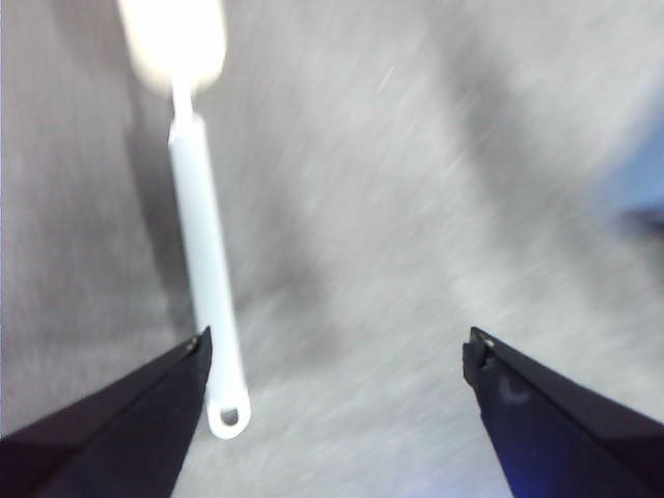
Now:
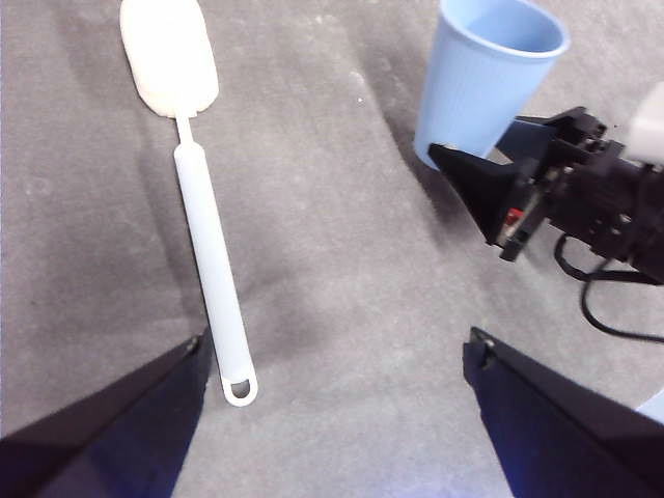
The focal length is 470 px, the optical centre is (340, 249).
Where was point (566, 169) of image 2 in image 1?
moved
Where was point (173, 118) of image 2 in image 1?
[170, 88]
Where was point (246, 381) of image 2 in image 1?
[234, 409]
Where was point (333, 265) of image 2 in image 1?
[342, 273]
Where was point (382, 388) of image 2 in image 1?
[386, 417]
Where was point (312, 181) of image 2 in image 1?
[326, 173]
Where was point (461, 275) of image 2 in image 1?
[483, 290]
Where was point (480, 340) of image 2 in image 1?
on the gripper
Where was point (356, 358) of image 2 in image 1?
[360, 382]
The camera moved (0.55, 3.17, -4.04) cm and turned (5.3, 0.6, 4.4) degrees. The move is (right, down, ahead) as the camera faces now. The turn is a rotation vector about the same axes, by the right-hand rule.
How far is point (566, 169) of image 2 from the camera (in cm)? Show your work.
In image 1: it moved, so can't triangulate
Depth ≈ 29.4 cm
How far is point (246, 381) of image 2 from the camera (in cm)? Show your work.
In image 1: (234, 409)
Lens distortion: small
With the camera's turn undone = (234, 409) rotated by (-5.3, -0.6, -4.4) degrees = (240, 468)
Parallax in y = 468 - 381 = 87 px
Pixels from centre = 468 - 249 = 219 px
Depth = (focal length × move down - pixels from centre × move ahead) / parallax = (470 × 3.17 - 219 × (-4.04)) / 87 = (1489.9 - (-884.76)) / 87 = 2374.66 / 87 = 27.3 cm
